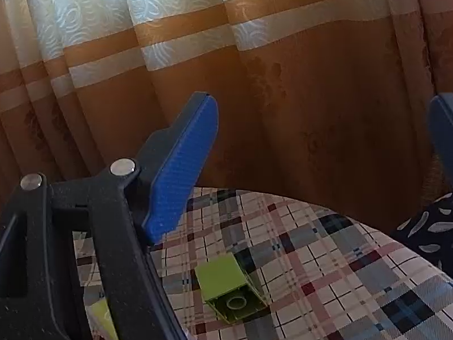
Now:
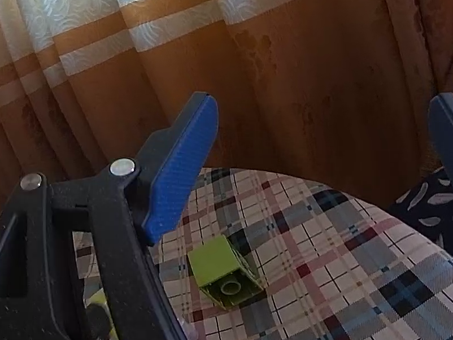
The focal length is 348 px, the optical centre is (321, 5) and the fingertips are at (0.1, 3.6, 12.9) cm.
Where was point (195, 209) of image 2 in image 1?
[200, 227]
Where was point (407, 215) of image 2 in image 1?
[408, 241]
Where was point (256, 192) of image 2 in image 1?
[262, 214]
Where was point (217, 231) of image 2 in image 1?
[222, 249]
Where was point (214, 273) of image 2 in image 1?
[220, 288]
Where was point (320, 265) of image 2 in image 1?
[325, 284]
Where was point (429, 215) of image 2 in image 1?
[429, 242]
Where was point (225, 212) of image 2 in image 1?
[230, 231]
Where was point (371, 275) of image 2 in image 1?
[375, 294]
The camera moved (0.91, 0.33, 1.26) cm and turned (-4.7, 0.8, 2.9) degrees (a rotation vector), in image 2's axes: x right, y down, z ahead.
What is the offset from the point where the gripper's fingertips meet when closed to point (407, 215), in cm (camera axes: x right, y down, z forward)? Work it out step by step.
In image 1: (408, 241)
Lens distortion: too large to triangulate
Depth by eye ≈ 26.8 cm
Right of the camera ≈ 7.9 cm
Down from the camera ≈ 19.1 cm
From the fingertips = (right, down, depth) - fingertips = (7.9, 19.1, 26.8) - (0.1, 3.6, 12.9) = (7.8, 15.5, 13.9) cm
Would the fingertips close on that exact spot? no
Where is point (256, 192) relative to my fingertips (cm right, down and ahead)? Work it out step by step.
In image 1: (262, 214)
Lens distortion: too large to triangulate
Depth by eye ≈ 26.5 cm
Right of the camera ≈ -5.6 cm
Down from the camera ≈ 16.2 cm
From the fingertips = (right, down, depth) - fingertips = (-5.6, 16.2, 26.5) - (0.1, 3.6, 12.9) = (-5.7, 12.6, 13.6) cm
Would the fingertips close on that exact spot? no
